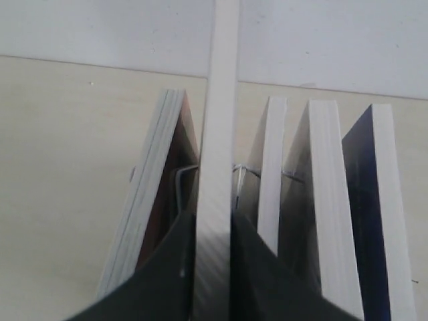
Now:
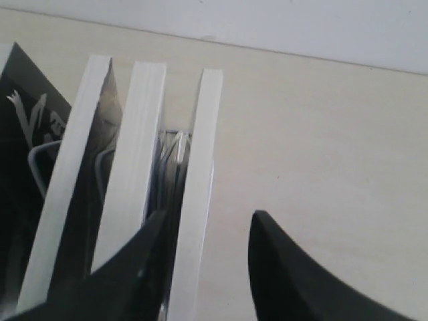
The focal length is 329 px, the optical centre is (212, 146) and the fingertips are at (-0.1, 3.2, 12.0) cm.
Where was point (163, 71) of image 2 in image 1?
[334, 105]
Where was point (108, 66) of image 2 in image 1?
[286, 105]
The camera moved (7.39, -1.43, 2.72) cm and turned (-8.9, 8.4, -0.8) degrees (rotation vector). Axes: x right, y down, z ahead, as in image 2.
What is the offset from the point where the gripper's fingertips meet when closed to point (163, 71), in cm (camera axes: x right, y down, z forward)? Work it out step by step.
In image 1: (334, 105)
Lens distortion: small
Without the rotation = (334, 105) rotated by (8.9, -8.4, 0.8) degrees = (285, 56)
Disparity in x = 285 - 163 = 122 px
Pixels from centre = 285 - 212 = 73 px
Depth = (focal length × move right - pixels from centre × move ahead) / disparity = (329 × 7.39 - 73 × 2.72) / 122 = (2431.31 - 198.56) / 122 = 2232.75 / 122 = 18.3 cm
Right of the camera = (x - centre x) × depth / focal length = (163 - 212) × 18.3 / 329 = -2.7 cm
Down from the camera = (y - centre y) × depth / focal length = (71 - 146) × 18.3 / 329 = -4.2 cm
Offset = (right, down, depth) - fingertips = (-2.7, -4.2, 18.3) - (-0.1, 3.2, 12.0) = (-2.6, -7.4, 6.3) cm
Would closing now pinch that exact spot? no
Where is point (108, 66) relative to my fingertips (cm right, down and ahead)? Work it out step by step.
In image 1: (286, 105)
Lens distortion: small
Without the rotation = (286, 105) rotated by (8.9, -8.4, 0.8) degrees = (239, 54)
Disparity in x = 239 - 108 = 131 px
Pixels from centre = 239 - 212 = 27 px
Depth = (focal length × move right - pixels from centre × move ahead) / disparity = (329 × 7.39 - 27 × 2.72) / 131 = (2431.31 - 73.44) / 131 = 2357.87 / 131 = 18.0 cm
Right of the camera = (x - centre x) × depth / focal length = (108 - 212) × 18.0 / 329 = -5.7 cm
Down from the camera = (y - centre y) × depth / focal length = (66 - 146) × 18.0 / 329 = -4.4 cm
Offset = (right, down, depth) - fingertips = (-5.7, -4.4, 18.0) - (-0.1, 3.2, 12.0) = (-5.6, -7.6, 6.0) cm
Would closing now pinch that exact spot? no
